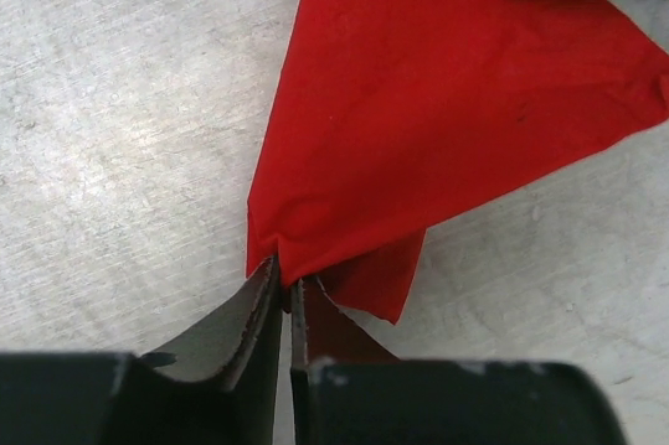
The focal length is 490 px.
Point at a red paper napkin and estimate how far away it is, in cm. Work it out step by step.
Pixel: (433, 119)
Edges: (282, 70), (598, 152)
Apparent span = √((598 − 282)² + (152 − 70)²) = 326 px
Real span ≈ 10.3 cm
Depth = focal length × real span ÷ apparent span = 490 × 10.3 ÷ 326 = 15.5 cm
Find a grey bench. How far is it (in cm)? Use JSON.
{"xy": [61, 94], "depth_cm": 15.0}
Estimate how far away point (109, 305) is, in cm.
15.7
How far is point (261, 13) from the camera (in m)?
0.15
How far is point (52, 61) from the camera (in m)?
0.15
